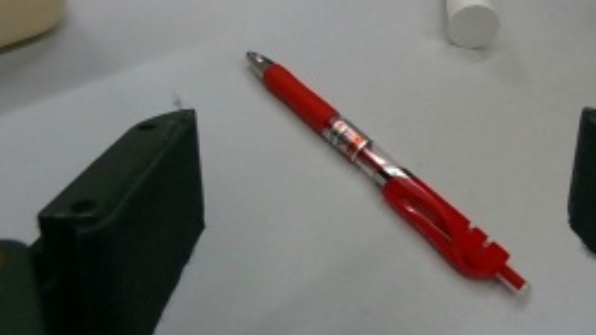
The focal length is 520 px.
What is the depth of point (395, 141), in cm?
22.0
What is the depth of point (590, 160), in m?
0.090
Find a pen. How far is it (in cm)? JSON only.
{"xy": [478, 257], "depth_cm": 17.7}
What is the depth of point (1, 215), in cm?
16.8
